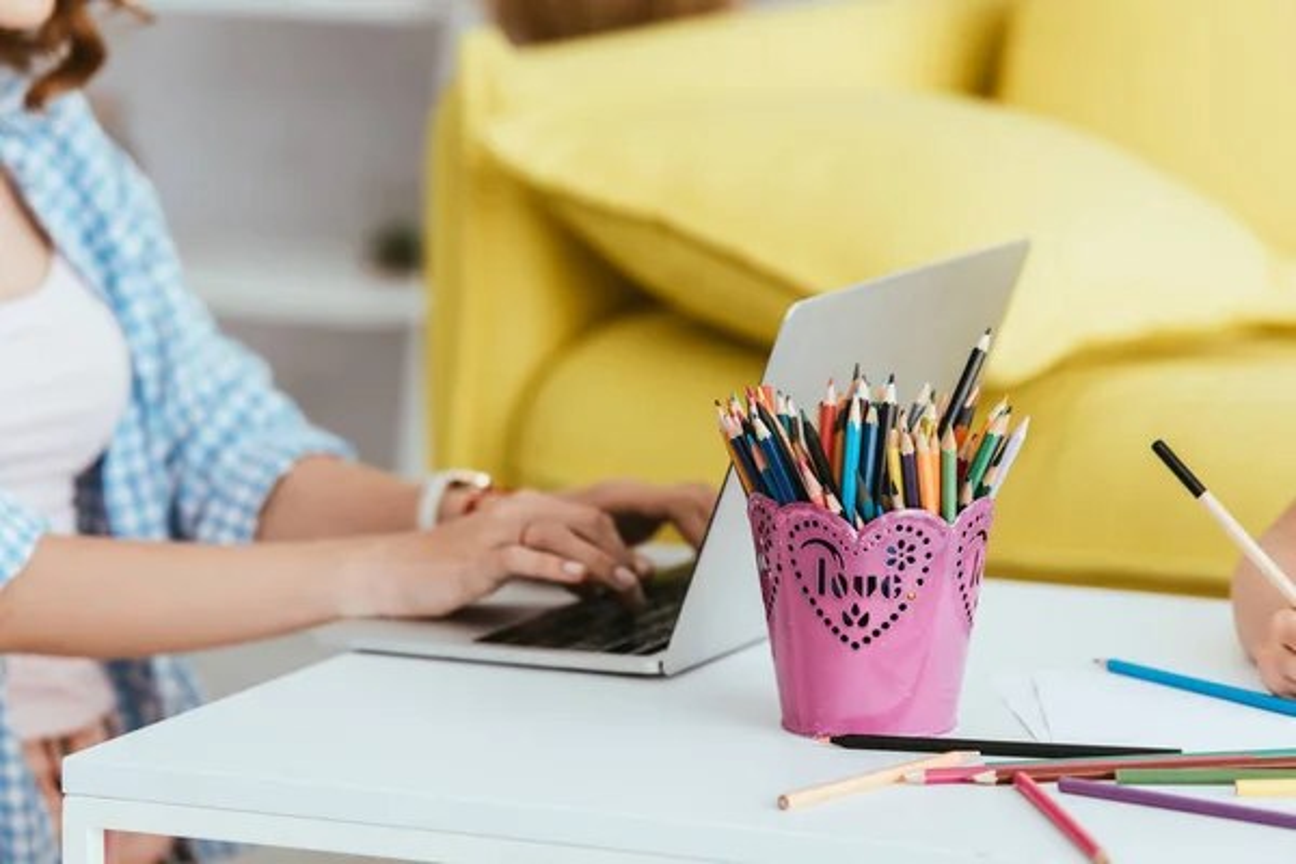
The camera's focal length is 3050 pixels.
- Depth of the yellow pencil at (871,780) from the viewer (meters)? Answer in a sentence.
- Relative to the camera, the yellow pencil at (871,780) sits at a depth of 1.353 meters.
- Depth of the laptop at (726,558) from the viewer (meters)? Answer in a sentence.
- Relative to the camera, the laptop at (726,558) sits at a depth of 1.578 meters.
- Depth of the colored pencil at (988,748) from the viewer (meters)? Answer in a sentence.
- Relative to the camera, the colored pencil at (988,748) sits at a depth of 1.413 meters.
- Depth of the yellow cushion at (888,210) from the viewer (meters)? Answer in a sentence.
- Relative to the camera, the yellow cushion at (888,210) sits at a depth of 2.316 meters.
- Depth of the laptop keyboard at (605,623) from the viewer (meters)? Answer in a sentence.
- Relative to the camera, the laptop keyboard at (605,623) sits at a depth of 1.709 meters.
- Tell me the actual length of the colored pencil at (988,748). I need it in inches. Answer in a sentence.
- The object referred to as the colored pencil at (988,748) is roughly 6.5 inches long.
